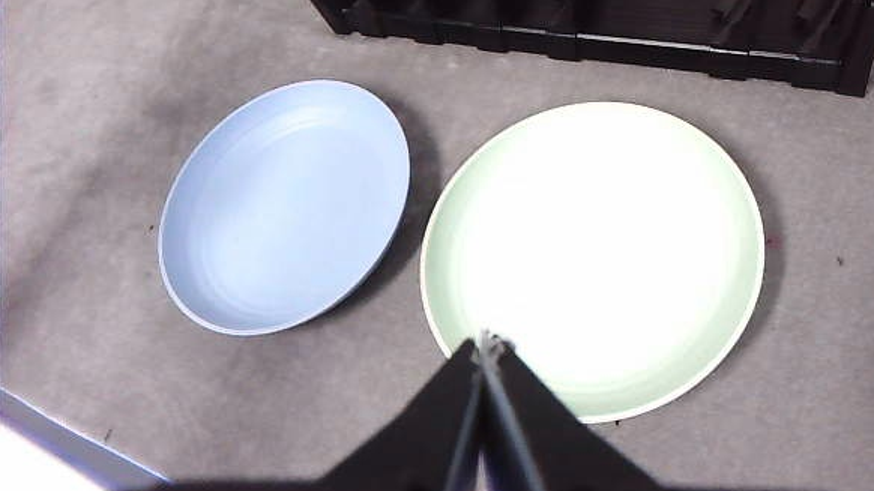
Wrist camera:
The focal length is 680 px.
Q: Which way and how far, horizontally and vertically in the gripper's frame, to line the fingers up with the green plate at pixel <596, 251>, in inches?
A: Right: 2.6 inches, then down: 3.7 inches
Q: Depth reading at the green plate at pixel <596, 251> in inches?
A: 16.4 inches
